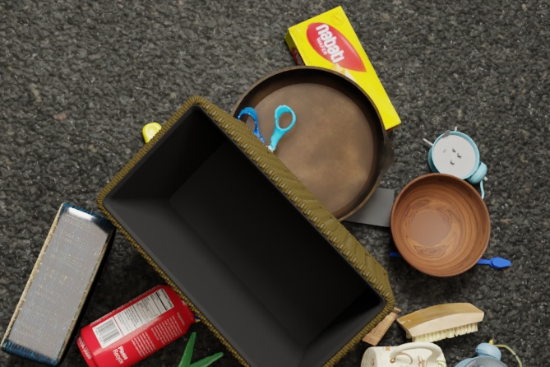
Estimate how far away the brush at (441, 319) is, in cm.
108.1
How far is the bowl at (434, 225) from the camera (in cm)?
109.2
